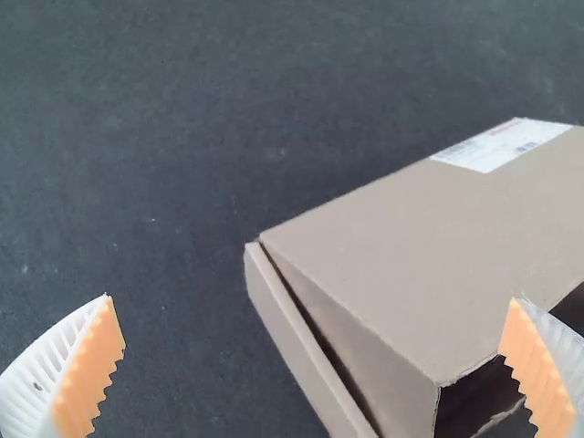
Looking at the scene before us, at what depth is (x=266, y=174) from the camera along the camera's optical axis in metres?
0.317

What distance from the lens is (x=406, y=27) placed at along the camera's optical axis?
0.378m

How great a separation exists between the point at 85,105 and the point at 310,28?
178 mm

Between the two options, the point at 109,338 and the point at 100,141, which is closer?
the point at 109,338

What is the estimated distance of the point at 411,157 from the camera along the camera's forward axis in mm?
341

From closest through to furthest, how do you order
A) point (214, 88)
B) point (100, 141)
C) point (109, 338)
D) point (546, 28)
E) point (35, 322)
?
point (109, 338)
point (35, 322)
point (100, 141)
point (214, 88)
point (546, 28)

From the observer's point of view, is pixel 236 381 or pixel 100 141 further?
pixel 100 141

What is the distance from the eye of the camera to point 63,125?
300mm

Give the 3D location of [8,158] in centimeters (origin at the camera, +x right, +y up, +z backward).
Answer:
(-21.3, 4.9, -28.5)

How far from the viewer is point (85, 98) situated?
1.012 ft

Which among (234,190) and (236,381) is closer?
(236,381)

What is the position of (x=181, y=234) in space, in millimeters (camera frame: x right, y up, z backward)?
(-81, -4, -296)

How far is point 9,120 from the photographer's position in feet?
0.960

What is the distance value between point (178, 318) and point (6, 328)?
119 mm

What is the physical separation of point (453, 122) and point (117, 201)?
0.802ft

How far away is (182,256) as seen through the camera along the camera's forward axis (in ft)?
0.959

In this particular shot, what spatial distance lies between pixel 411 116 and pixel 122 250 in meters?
0.219

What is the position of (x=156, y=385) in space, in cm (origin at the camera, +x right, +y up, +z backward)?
(-9.2, -9.2, -26.8)

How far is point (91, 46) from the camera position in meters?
0.321

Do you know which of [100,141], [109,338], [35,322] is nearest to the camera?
[109,338]

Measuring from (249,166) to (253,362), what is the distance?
0.122 meters

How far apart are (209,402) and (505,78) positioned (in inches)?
13.37

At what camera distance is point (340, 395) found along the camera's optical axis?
0.203 m
